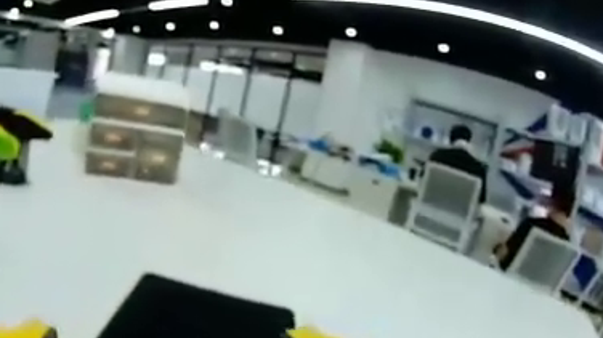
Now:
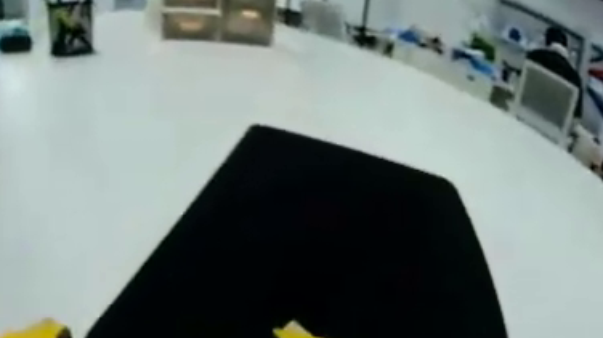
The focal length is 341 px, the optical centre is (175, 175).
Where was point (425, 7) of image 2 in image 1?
[339, 114]
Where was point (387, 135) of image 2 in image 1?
[249, 275]
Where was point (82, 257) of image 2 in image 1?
out of view
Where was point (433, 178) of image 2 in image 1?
[276, 309]
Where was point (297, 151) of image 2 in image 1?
[173, 295]
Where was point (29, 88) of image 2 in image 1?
out of view
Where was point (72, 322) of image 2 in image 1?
out of view
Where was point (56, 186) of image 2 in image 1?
[18, 315]
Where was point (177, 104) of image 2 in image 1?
[93, 252]
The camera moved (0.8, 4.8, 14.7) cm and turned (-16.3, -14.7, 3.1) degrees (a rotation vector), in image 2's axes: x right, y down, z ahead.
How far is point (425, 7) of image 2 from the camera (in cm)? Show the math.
In image 1: (339, 114)
Lens distortion: too large to triangulate
Estimated depth: about 353.4 cm
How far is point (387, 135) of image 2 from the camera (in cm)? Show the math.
In image 1: (249, 275)
Lens distortion: too large to triangulate
Estimated depth: about 31.7 cm
